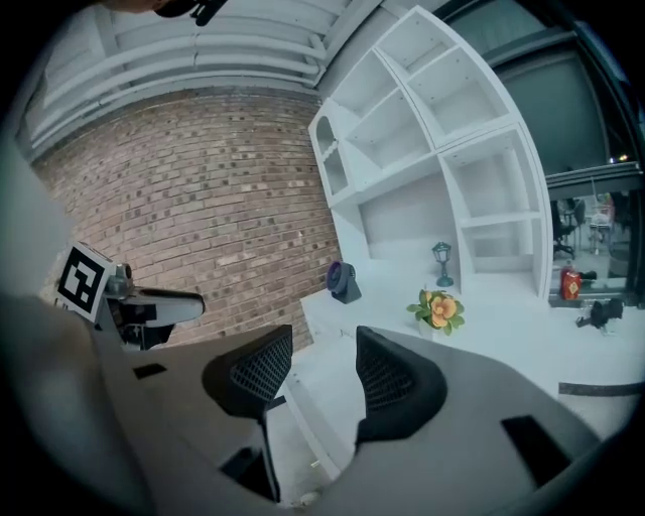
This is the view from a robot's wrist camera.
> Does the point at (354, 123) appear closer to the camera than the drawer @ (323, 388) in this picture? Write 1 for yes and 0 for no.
0
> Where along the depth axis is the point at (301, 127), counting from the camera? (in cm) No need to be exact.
About 106 cm.
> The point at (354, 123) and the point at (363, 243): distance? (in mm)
About 809 mm.
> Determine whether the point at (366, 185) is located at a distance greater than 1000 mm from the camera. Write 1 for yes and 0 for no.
0
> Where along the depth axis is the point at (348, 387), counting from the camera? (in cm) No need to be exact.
About 37 cm.
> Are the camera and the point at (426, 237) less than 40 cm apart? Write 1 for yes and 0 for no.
0
